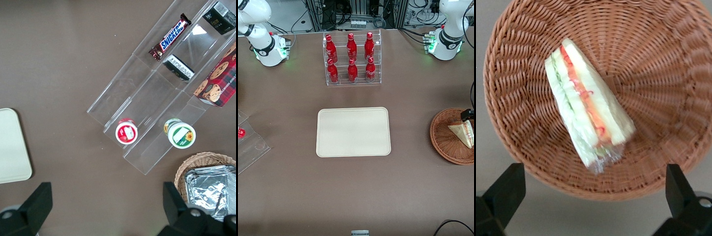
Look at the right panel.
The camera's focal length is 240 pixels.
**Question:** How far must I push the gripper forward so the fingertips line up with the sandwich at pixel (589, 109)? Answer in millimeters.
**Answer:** 84 millimeters

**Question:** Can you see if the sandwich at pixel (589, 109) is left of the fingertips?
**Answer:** Yes

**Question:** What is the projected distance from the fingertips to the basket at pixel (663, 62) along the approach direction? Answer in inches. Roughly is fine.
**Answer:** 7 inches

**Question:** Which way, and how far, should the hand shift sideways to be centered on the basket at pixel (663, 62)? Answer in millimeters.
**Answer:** 77 millimeters right

